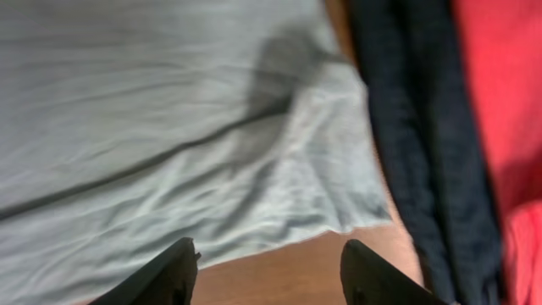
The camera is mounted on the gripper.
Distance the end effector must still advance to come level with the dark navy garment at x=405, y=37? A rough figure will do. ~4 in.
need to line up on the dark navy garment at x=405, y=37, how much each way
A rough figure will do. 3 in right, then 3 in up.
